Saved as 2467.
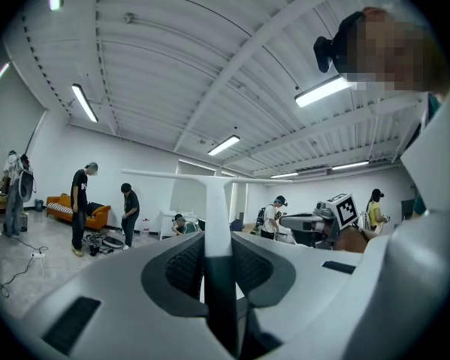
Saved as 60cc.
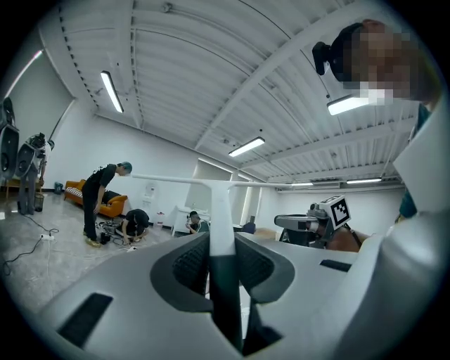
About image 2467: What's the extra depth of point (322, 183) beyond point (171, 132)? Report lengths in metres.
1.00m
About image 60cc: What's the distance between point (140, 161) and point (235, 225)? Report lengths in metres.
3.83m
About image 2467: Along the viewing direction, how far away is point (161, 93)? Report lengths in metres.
1.47m
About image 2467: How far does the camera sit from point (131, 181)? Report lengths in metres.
2.70m
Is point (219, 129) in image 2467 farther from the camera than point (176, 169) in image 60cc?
no
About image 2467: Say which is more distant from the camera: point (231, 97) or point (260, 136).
point (260, 136)
